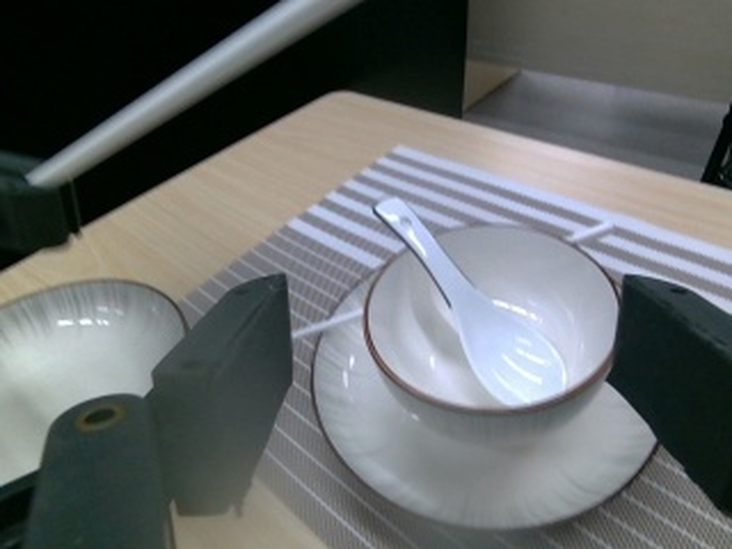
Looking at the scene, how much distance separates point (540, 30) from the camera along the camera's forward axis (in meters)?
1.474

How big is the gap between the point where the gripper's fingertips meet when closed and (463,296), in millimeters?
141

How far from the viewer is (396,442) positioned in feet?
0.826

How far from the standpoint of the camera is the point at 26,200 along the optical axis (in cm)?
16.6

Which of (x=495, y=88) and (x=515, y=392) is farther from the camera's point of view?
(x=495, y=88)

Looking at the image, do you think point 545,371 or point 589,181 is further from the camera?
point 589,181

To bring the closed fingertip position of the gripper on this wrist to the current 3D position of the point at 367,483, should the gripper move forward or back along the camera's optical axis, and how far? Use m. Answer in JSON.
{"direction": "forward", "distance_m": 0.105}

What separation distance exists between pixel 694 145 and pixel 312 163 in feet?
5.149

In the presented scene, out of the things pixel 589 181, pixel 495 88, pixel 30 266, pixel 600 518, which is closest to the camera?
pixel 600 518

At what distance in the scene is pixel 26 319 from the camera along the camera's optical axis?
1.110 ft

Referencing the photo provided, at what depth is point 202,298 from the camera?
37.3 centimetres

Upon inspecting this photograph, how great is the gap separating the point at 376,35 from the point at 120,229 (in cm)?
121.9

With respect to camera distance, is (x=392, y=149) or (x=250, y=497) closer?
(x=250, y=497)

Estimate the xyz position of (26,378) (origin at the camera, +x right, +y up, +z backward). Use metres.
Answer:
(-0.213, -0.066, -0.330)

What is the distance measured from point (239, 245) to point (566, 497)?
304 mm

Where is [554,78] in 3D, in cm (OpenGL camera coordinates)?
(80.0, 82.9, -203.4)

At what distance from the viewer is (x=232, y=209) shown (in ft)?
1.495

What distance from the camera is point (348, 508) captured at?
0.241 meters

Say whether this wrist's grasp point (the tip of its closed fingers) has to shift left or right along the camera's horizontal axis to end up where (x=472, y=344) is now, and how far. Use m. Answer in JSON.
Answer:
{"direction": "right", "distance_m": 0.035}

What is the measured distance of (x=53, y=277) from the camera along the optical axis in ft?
1.392

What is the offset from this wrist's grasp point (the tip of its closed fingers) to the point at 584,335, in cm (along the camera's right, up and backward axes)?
(8.4, -2.2, -11.3)

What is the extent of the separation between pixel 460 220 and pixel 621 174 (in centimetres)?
14.6

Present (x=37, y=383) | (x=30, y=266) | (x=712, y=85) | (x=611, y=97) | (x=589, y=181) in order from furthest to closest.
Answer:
(x=611, y=97)
(x=712, y=85)
(x=30, y=266)
(x=589, y=181)
(x=37, y=383)

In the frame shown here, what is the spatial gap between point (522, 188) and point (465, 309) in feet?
0.657

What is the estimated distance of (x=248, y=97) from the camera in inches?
63.28

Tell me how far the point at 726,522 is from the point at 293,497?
19.9 centimetres

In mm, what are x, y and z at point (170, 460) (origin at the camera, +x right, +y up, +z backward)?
(-26, -25, -68)
